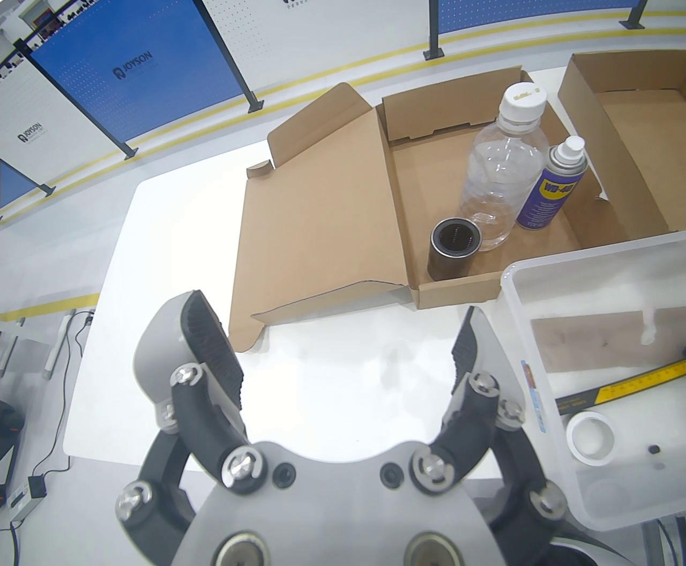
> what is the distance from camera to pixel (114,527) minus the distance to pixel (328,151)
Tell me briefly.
It's 627 millimeters deeper.
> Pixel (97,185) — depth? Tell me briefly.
Maybe 2532 millimeters.
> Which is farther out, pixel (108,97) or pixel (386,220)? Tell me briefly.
Pixel (108,97), by depth.
